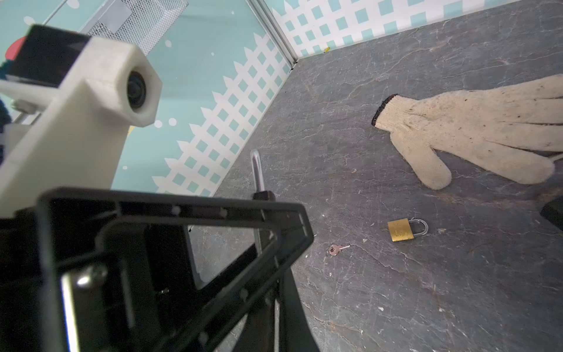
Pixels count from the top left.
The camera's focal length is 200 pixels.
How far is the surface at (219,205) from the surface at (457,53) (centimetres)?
46
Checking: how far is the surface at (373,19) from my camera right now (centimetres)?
49
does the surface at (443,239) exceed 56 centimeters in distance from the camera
nope
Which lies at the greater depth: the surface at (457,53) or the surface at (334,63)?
surface at (334,63)
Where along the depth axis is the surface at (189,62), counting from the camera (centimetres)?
57
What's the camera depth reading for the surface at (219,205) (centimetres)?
7
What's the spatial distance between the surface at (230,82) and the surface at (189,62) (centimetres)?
13
